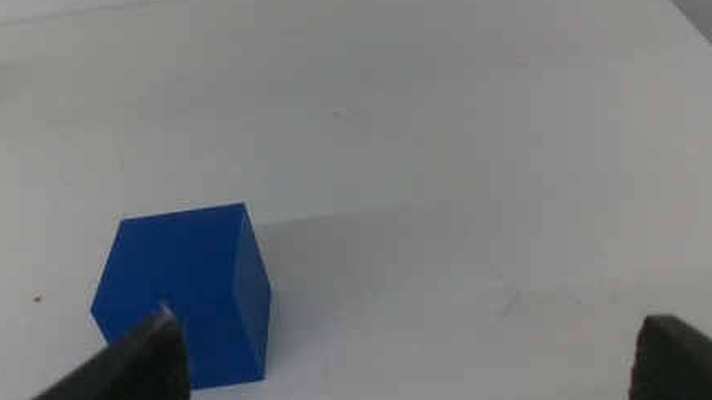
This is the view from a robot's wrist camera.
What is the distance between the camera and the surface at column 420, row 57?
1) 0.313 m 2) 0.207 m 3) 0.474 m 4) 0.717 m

3

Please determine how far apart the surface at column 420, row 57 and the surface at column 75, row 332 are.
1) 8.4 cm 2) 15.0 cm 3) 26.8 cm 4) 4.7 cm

3

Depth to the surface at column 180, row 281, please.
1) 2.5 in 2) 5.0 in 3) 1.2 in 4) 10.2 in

4

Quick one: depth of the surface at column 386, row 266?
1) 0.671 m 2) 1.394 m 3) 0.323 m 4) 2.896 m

3

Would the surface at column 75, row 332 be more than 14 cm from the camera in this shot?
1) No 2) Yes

2

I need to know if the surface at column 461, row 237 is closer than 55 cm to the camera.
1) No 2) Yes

2

